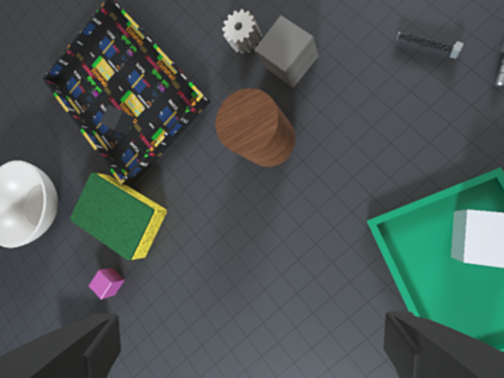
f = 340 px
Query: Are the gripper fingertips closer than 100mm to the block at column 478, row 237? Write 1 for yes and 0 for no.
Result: 0
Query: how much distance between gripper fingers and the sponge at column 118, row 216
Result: about 268mm
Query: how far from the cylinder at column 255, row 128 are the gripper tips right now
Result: about 176mm
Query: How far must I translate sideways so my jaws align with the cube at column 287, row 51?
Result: right by 32mm
